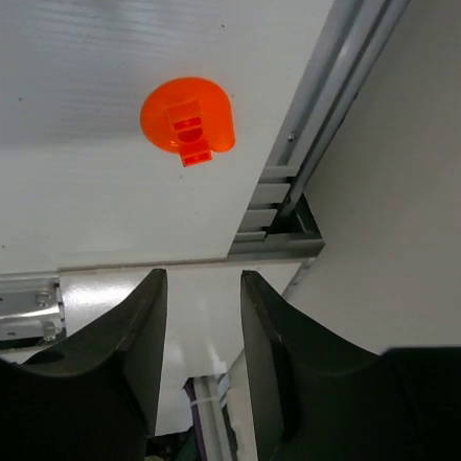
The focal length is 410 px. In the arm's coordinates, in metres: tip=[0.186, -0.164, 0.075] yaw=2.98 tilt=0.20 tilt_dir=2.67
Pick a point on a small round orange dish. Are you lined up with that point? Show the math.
Small round orange dish: pixel (162, 115)
Going straight down, the gripper lands at: (171, 132)
Gap right in the picture ~ -0.002 m
Gap up in the picture ~ 0.001 m
Picture right, in the arm's axes = (cos(yaw), sin(yaw)) = (cos(2.98), sin(2.98)) = (-0.987, 0.161)
Picture up, in the arm's axes = (-sin(yaw), cos(yaw)) = (-0.161, -0.987)
Move = gap right * picture right + gap up * picture up = -0.002 * (-0.987, 0.161) + 0.001 * (-0.161, -0.987) = (0.002, -0.001) m
Target = tip + move = (0.186, -0.164) + (0.002, -0.001) = (0.188, -0.165) m
Distance to move = sqrt(0.002**2 + (-0.001)**2) = 0.002 m
Lined up (within 0.02 m)? 0.002 < 0.02, so yes
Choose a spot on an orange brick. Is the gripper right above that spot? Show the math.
Orange brick: pixel (190, 137)
Going straight down, the gripper lands at: (171, 132)
Gap right in the picture ~ 0.011 m
Gap up in the picture ~ -0.010 m
Picture right, in the arm's axes = (cos(yaw), sin(yaw)) = (cos(2.98), sin(2.98)) = (-0.987, 0.161)
Picture up, in the arm's axes = (-sin(yaw), cos(yaw)) = (-0.161, -0.987)
Move = gap right * picture right + gap up * picture up = 0.011 * (-0.987, 0.161) + (-0.010) * (-0.161, -0.987) = (-0.009, 0.012) m
Target = tip + move = (0.186, -0.164) + (-0.009, 0.012) = (0.177, -0.152) m
Distance to move = sqrt((-0.009)**2 + 0.012**2) = 0.015 m
Lined up (within 0.02 m)? 0.015 < 0.02, so yes
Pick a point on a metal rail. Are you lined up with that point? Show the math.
Metal rail: pixel (328, 96)
Going straight down, the gripper lands at: (171, 132)
Gap right in the picture ~ 0.097 m
Gap up in the picture ~ -0.018 m (measured parallel to the ground, though from here the point appears above the landing spot)
Picture right, in the arm's axes = (cos(yaw), sin(yaw)) = (cos(2.98), sin(2.98)) = (-0.987, 0.161)
Picture up, in the arm's axes = (-sin(yaw), cos(yaw)) = (-0.161, -0.987)
Move = gap right * picture right + gap up * picture up = 0.097 * (-0.987, 0.161) + (-0.018) * (-0.161, -0.987) = (-0.093, 0.033) m
Target = tip + move = (0.186, -0.164) + (-0.093, 0.033) = (0.093, -0.131) m
Distance to move = sqrt((-0.093)**2 + 0.033**2) = 0.099 m
Lined up (within 0.02 m)? 0.099 >= 0.02, so no
